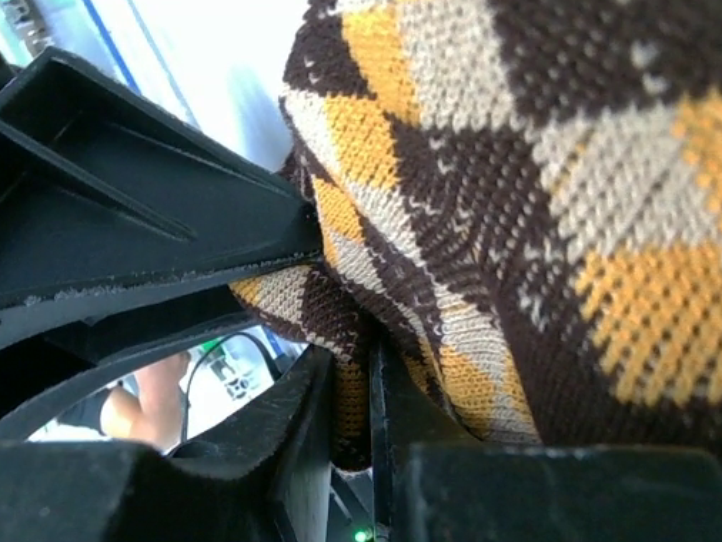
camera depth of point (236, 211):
5 in.
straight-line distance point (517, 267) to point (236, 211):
3 in.
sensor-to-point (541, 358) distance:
3 in.
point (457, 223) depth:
3 in.
